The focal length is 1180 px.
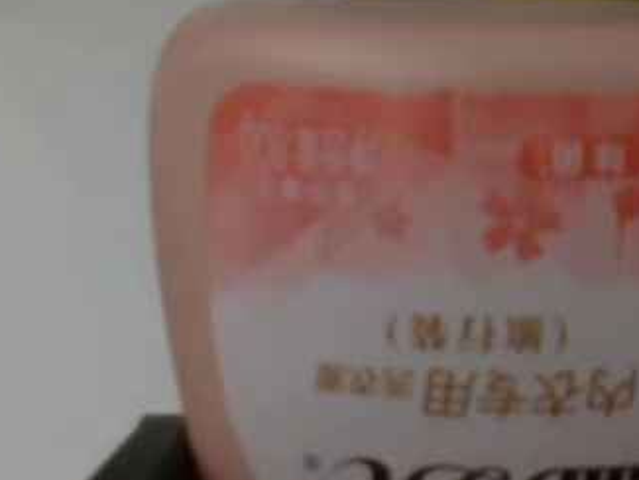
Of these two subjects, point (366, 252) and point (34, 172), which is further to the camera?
point (34, 172)

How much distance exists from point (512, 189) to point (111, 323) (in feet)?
0.68

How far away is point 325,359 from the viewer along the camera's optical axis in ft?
0.31

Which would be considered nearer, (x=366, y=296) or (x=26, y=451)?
(x=366, y=296)

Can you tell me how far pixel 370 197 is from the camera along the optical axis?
0.290 ft

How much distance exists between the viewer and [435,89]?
0.280ft

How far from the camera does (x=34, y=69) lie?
28.3cm

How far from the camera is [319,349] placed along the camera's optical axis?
94 millimetres

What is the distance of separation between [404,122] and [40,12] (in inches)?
8.41

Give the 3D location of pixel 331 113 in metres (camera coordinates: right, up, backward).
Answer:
(0.001, 0.009, -0.087)

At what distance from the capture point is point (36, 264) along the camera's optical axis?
0.929 ft

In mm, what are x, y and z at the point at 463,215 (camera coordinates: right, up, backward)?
(11, 2, -88)

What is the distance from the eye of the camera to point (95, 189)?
0.28 metres

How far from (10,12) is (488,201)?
0.718 feet

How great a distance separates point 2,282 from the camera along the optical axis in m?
0.28

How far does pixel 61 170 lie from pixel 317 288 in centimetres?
20.1

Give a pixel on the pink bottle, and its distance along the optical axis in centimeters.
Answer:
[453,323], 9.1 centimeters
